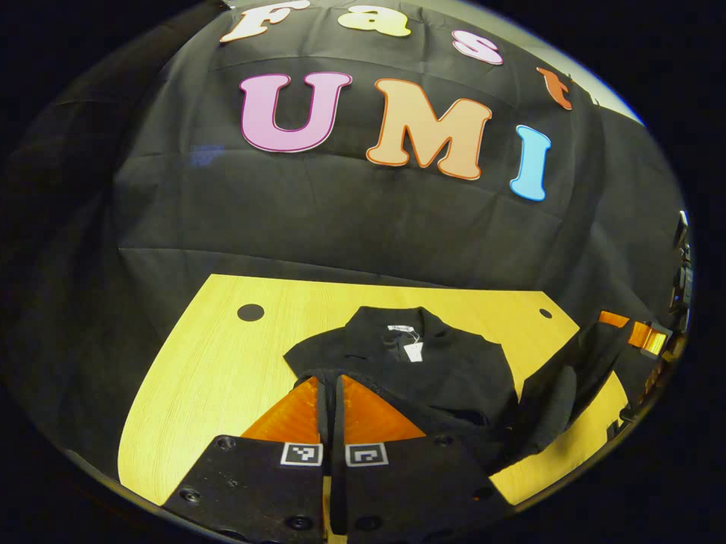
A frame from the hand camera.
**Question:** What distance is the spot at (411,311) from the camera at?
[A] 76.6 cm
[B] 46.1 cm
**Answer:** B

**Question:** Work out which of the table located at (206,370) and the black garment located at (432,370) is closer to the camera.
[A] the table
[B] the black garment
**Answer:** A

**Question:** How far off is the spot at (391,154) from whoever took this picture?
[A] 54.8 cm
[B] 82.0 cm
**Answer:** A

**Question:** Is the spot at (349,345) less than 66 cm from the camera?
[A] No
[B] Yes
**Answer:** B

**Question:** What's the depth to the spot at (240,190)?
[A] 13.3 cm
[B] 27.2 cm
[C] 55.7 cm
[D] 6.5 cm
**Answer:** C

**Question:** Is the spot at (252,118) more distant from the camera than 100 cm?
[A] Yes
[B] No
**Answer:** B

